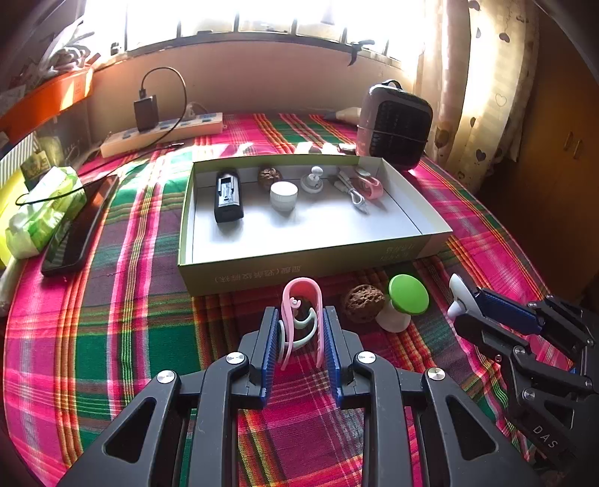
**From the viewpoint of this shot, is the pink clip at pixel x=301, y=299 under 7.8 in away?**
Yes.

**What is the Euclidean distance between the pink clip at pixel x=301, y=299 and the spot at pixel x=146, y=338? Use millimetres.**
About 112 mm.

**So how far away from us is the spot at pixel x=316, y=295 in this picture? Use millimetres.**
Close to 123 mm.

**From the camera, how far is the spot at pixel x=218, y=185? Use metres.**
Roughly 0.211 m.

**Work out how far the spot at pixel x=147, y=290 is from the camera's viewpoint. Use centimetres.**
Maybe 15.0 cm.

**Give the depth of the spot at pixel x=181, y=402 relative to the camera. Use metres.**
About 0.060 m.

